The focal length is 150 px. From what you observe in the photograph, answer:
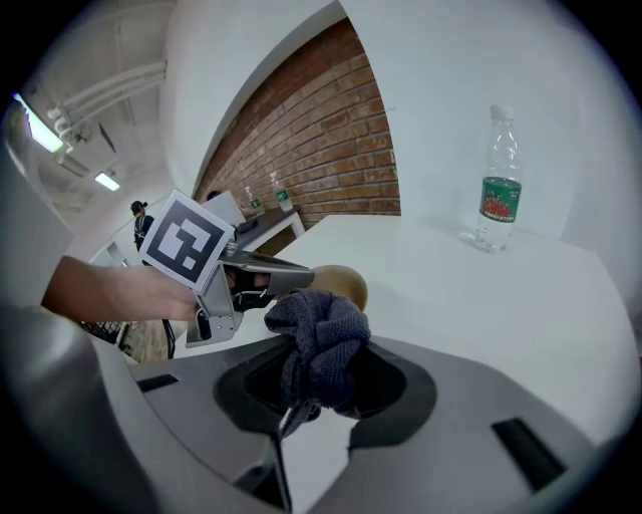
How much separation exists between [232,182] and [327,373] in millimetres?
1482

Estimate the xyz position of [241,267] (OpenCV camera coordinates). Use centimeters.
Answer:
(-7.8, 0.8, 13.1)

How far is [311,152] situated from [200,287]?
67.4 centimetres

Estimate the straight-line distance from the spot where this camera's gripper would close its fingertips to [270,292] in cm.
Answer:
8.7

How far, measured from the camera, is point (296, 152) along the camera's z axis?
610 millimetres

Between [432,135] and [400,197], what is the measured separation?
0.157m

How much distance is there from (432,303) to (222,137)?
134.9 centimetres

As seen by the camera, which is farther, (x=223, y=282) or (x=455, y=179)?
(x=455, y=179)

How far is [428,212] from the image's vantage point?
1.002 ft

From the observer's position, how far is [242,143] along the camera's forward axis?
2.452 ft

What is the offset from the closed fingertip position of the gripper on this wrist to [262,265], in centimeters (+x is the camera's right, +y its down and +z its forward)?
(-5.9, -4.6, 4.7)

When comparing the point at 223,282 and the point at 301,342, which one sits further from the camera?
the point at 223,282

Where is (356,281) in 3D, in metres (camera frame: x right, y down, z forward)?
(0.040, 0.029, 0.189)

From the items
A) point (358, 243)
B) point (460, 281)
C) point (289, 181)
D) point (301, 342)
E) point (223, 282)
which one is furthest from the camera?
point (289, 181)

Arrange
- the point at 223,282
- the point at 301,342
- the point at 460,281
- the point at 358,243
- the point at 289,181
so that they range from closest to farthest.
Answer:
the point at 301,342 → the point at 223,282 → the point at 460,281 → the point at 358,243 → the point at 289,181

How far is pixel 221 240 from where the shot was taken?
4.26 inches

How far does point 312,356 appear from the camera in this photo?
3.27 inches

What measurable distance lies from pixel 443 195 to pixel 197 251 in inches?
16.21

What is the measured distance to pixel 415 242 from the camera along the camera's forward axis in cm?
26.7

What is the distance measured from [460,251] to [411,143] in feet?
0.773

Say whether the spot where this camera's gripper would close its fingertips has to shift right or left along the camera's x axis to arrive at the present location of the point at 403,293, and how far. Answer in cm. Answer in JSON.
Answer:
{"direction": "right", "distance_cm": 11.7}

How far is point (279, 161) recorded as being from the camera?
2.287ft

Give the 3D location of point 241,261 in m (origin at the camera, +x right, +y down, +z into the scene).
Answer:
(-0.080, 0.003, 0.134)

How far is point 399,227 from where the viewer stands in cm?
32.4

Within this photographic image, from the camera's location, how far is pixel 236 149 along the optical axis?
0.811m

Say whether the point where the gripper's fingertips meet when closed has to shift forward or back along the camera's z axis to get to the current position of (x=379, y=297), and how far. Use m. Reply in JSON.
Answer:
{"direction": "forward", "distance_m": 0.098}

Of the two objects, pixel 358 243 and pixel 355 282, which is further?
pixel 358 243
